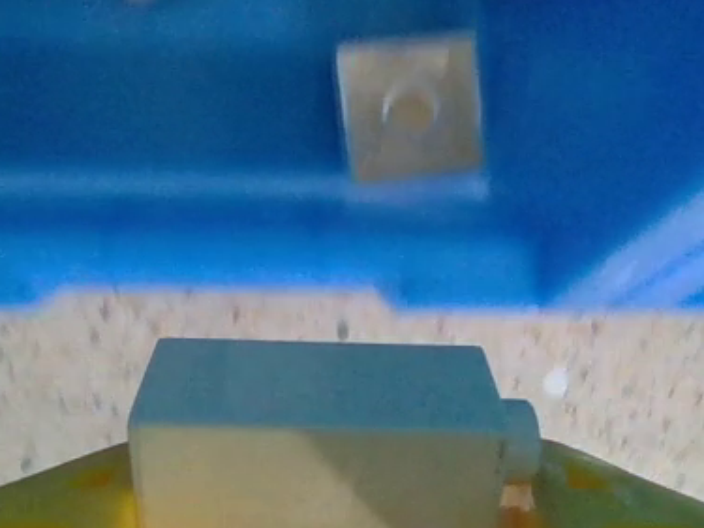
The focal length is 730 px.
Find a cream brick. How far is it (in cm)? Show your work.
Pixel: (318, 491)
Opposite edges: (134, 487), (504, 495)
Apparent size = √((504 − 134)² + (495 − 487)²) = 370 px
Physical size ≈ 3.9 cm
Distance from the camera = focal length × physical size / apparent size = 730 × 3.9 / 370 = 7.7 cm
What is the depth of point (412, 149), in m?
0.17
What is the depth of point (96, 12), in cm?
18.0
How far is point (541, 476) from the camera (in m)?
0.08
